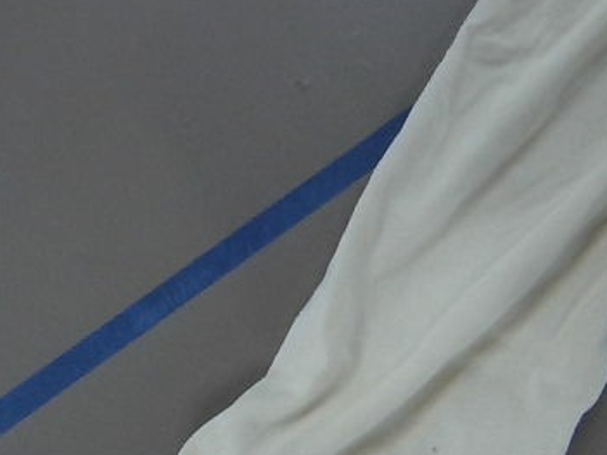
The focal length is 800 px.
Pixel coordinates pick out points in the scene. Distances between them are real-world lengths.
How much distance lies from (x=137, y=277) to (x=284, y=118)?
0.070 metres

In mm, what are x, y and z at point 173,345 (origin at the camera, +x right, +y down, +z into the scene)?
(-40, 37, 248)

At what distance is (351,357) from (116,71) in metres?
0.123

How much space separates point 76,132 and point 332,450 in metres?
0.132

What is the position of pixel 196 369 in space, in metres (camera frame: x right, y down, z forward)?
(-0.033, 0.044, 0.246)

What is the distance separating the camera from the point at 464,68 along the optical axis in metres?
0.260

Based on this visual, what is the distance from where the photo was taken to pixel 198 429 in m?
0.231

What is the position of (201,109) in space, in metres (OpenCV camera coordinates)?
(-0.034, -0.039, 0.265)

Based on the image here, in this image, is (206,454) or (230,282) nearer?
(206,454)

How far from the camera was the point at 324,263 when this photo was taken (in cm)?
25.2

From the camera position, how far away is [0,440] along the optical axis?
0.243 meters

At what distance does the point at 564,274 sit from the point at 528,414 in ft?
0.141

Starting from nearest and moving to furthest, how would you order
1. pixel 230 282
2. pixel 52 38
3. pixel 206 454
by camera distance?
pixel 206 454 → pixel 230 282 → pixel 52 38

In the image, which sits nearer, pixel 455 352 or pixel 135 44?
pixel 455 352

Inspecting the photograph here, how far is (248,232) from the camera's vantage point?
10.05 inches

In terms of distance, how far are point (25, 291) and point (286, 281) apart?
8.4 cm

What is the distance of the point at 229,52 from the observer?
10.60 inches

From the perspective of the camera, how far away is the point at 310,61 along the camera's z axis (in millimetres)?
268

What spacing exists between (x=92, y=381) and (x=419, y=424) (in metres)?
0.101

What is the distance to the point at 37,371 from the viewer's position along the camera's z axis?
247 mm

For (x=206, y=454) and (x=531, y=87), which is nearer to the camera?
(x=206, y=454)

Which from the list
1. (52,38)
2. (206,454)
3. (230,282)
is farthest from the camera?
(52,38)

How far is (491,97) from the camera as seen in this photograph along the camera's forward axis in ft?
0.847
